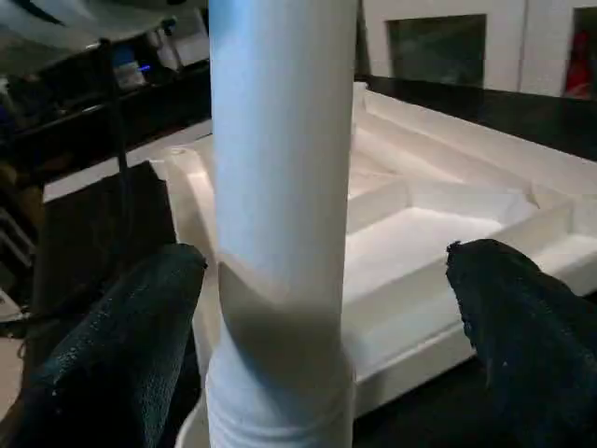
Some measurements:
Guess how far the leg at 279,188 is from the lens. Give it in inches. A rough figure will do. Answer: Estimated at 4 inches.
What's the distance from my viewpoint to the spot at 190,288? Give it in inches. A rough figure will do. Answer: Roughly 3 inches from the viewpoint.
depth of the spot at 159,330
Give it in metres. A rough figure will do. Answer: Its depth is about 0.07 metres.
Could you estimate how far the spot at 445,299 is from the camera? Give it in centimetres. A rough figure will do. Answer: It's roughly 26 centimetres from the lens.
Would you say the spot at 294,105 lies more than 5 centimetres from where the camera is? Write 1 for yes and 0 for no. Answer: 1
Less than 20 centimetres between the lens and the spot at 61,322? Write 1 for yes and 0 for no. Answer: 0
